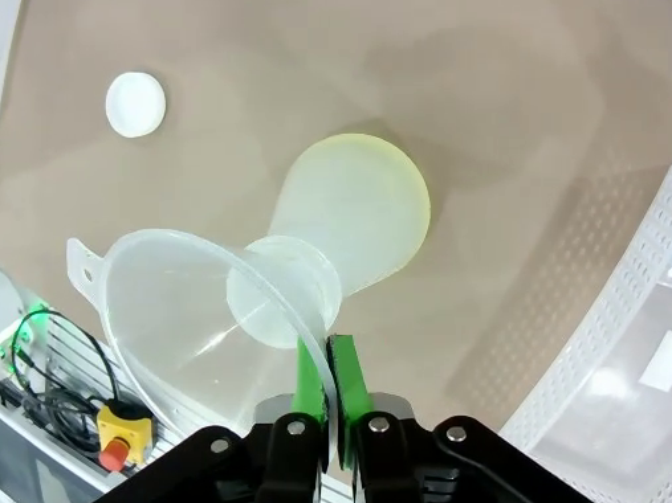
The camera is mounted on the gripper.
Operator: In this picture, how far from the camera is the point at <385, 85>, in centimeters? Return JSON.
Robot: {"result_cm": 31.3}
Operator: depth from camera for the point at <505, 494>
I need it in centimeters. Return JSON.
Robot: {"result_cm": 8.8}
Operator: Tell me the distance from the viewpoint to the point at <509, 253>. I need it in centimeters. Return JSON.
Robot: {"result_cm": 32.8}
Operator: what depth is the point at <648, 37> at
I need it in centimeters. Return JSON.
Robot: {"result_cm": 25.7}
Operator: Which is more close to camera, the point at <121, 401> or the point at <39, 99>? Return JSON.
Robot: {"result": "point at <39, 99>"}
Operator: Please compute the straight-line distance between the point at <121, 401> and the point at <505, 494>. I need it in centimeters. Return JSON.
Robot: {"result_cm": 70.2}
